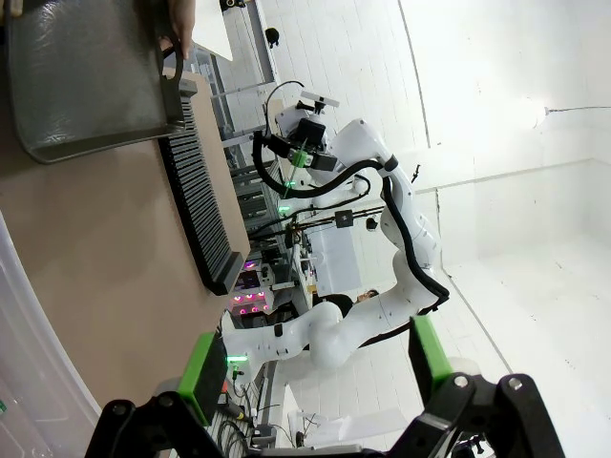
Farther one, point <362, 396> or point <301, 366>? Point <301, 366>.
How long would a straight line from point <419, 110> to point <515, 80> be in m? 1.42 m.
I'd like to know the distance between point <204, 353> and point <264, 311>. Use m. 3.00 m.
Under 0.09 m from the camera, point <204, 353>? No.
Which is further into the scene, point <264, 311> or point <515, 80>? Point <515, 80>.
Measure point <301, 366> to point <362, 396>, straight line. Use m. 0.89 m.
Please report the distance between the lens and point <602, 193>. Use m. 3.77 m.
